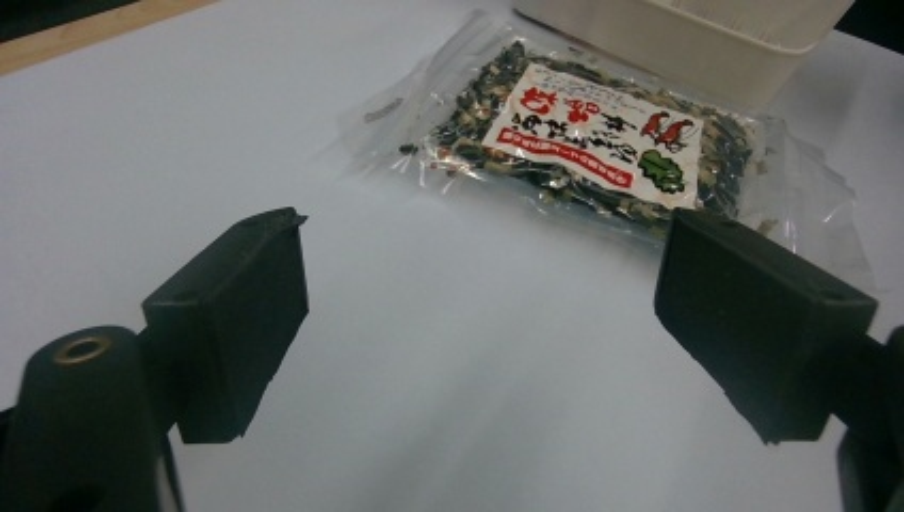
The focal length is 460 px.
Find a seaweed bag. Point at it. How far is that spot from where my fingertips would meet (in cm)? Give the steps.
Where the fingertips would meet: at (472, 236), depth ≈ 10.8 cm
Seaweed bag: at (523, 114), depth ≈ 28.0 cm
Ahead = object depth - fingertip depth = 28.0 - 10.8 = 17.2 cm
Right of the fingertips ≈ 3.8 cm
Down from the fingertips ≈ -8.2 cm
Straight-line distance = √(ahead² + right² + down²) = √(17.2² + 3.8² + (-8.2)²) = 19.4 cm
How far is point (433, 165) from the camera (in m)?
0.252
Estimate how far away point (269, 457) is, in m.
0.165
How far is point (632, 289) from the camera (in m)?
0.228
